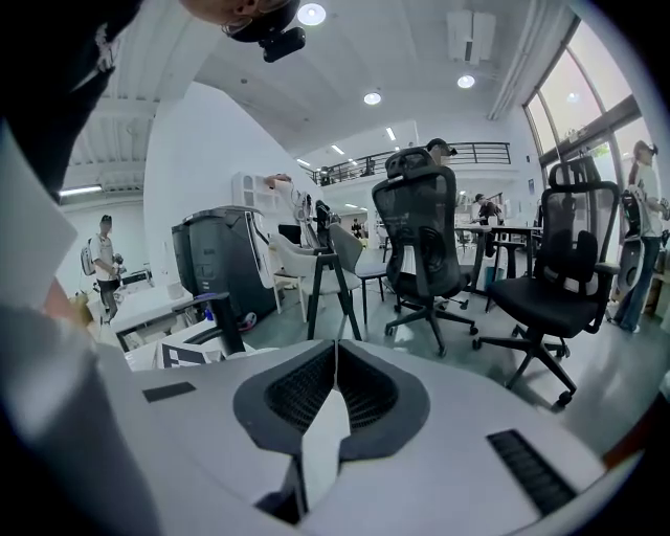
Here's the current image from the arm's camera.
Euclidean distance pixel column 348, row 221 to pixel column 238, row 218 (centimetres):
566
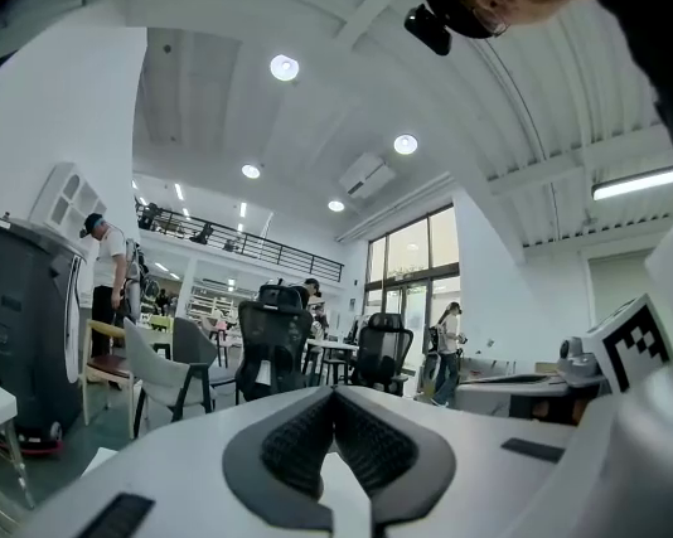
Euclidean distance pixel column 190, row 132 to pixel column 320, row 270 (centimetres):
613
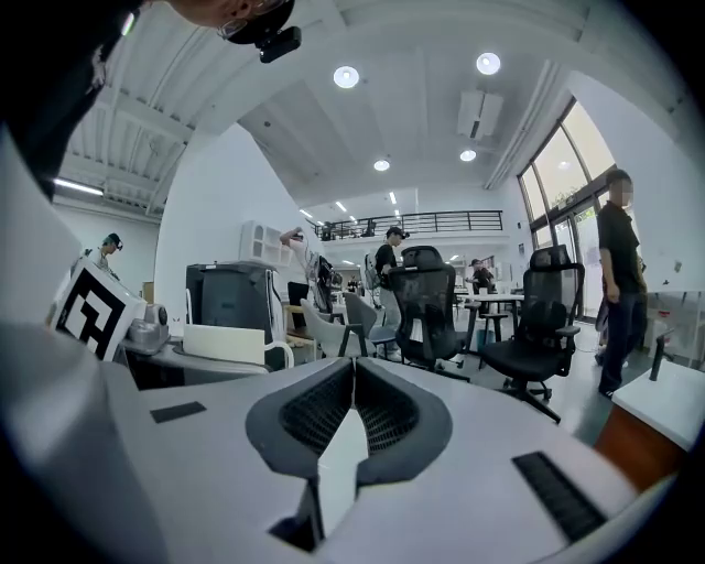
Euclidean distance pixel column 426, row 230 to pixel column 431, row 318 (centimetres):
536
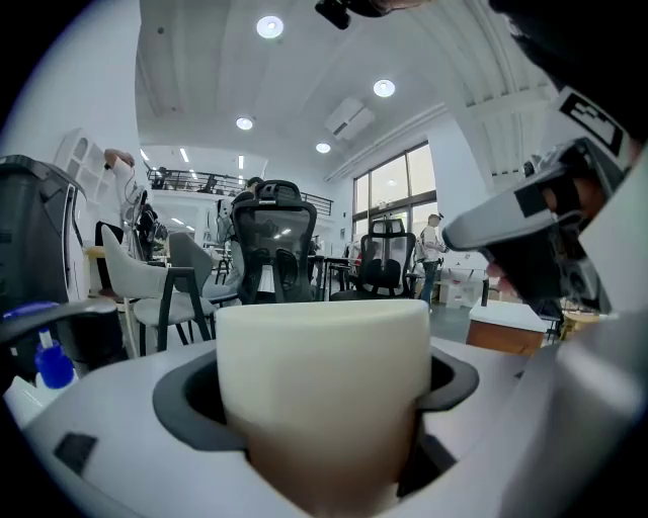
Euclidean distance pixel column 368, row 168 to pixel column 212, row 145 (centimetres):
588
